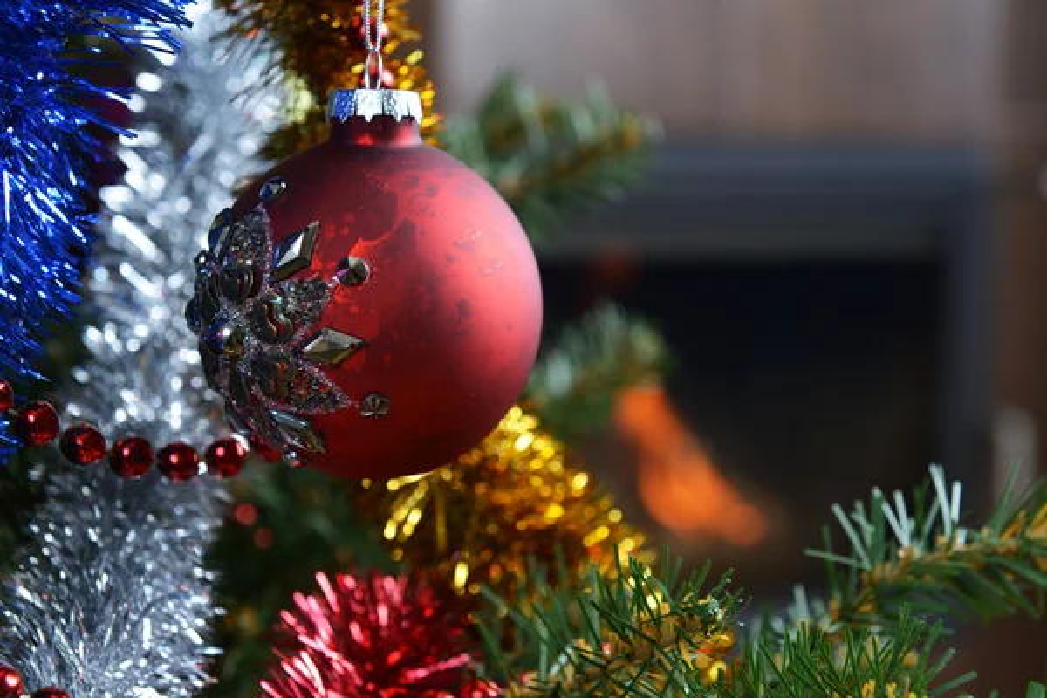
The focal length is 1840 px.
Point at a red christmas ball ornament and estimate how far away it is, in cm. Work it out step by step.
Position in the image: (369, 299)
Opposite edges: (351, 477), (386, 93)
Size in pixels = √((386 - 351)² + (477 - 93)²) = 386 px
Actual size ≈ 8.7 cm
Distance from the camera = focal length × actual size / size in pixels = 1840 × 8.7 / 386 = 41.5 cm
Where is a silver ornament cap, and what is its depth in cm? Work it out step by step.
Position in the image: (374, 103)
Opposite edges: (328, 103), (421, 105)
Size in pixels = √((421 - 328)² + (105 - 103)²) = 93 px
Actual size ≈ 2.1 cm
Distance from the camera = focal length × actual size / size in pixels = 1840 × 2.1 / 93 = 41.5 cm
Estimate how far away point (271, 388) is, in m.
0.419
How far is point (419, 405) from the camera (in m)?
0.414
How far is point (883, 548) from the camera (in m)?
0.472
